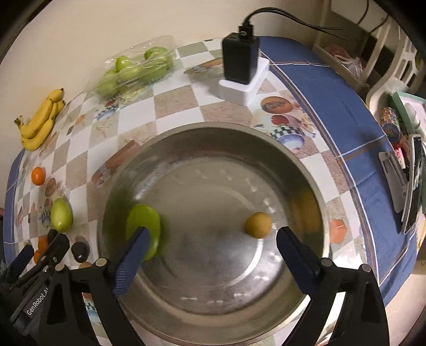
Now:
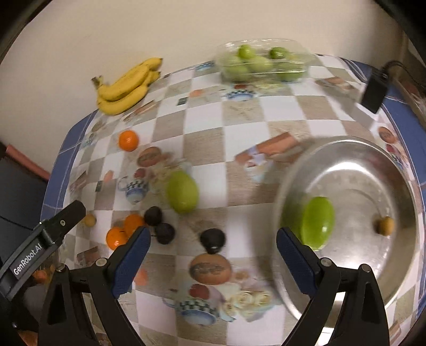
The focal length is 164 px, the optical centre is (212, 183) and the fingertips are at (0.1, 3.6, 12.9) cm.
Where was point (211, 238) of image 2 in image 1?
[76, 250]
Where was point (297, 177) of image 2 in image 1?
[115, 189]
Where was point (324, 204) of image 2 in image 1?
[141, 212]
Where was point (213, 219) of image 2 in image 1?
[82, 234]
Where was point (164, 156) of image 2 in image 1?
[57, 185]
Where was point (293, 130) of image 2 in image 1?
[139, 136]
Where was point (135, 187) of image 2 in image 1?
[45, 215]
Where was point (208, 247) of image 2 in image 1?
[76, 258]
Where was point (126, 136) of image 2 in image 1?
[35, 173]
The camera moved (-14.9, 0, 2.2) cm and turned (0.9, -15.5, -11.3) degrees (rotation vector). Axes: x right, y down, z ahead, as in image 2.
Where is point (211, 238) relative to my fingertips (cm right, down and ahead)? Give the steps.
Match in image 1: (76, 250)
Lens distortion: too large to triangulate
Depth by eye ≈ 16.6 cm
Right of the camera ≈ 0.0 cm
Down from the camera ≈ 5.9 cm
Offset = (right, down, depth) - fingertips = (0.0, 5.9, 16.6) - (0.1, 3.6, 12.9) = (-0.1, 2.3, 3.7) cm
Between the fingers? no
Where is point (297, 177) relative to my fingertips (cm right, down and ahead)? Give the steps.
Match in image 1: (115, 189)
Lens distortion: too large to triangulate
Depth by eye ≈ 15.8 cm
Right of the camera ≈ 9.1 cm
Down from the camera ≈ -0.6 cm
Offset = (right, down, depth) - fingertips = (9.1, -0.6, 15.8) - (0.1, 3.6, 12.9) = (9.0, -4.2, 2.9) cm
Between the fingers? no
